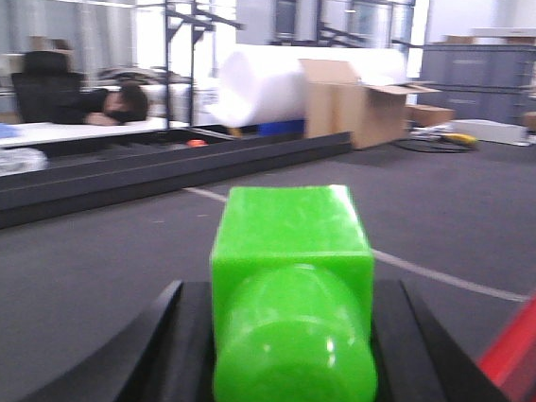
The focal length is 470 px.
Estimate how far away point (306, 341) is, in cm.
8.4
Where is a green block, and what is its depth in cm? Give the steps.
Pixel: (292, 237)
Opposite edges: (213, 307), (371, 304)
Size in pixels = sqrt((371 - 213)**2 + (307 - 304)**2) = 158 px
Actual size ~ 3.3 cm
Distance = focal length * actual size / size in pixels = 470 * 3.3 / 158 = 9.8 cm
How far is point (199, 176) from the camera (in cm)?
130.6
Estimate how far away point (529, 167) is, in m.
1.600
